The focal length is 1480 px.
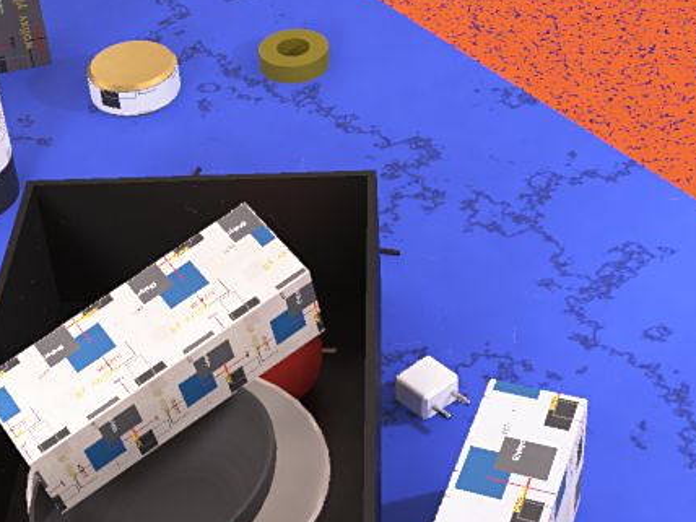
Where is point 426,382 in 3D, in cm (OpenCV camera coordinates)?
(5.5, 8.5, 104.6)

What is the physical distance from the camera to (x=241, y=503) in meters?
0.900

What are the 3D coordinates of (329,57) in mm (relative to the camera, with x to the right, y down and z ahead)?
(-18, -193, 1410)

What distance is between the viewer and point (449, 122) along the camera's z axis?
132.8cm

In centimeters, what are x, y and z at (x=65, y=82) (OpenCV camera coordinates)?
(-27.2, -17.3, 141.2)

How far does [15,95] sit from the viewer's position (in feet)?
4.590

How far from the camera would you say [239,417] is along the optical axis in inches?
36.61

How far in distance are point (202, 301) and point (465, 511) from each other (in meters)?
0.196

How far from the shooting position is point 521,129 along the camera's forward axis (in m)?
1.315

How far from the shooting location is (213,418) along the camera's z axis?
3.096 ft

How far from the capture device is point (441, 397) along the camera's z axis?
104.9 centimetres

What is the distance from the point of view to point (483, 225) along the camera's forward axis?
121.6 centimetres

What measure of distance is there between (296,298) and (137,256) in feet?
0.876

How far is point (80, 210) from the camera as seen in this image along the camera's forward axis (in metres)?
1.100
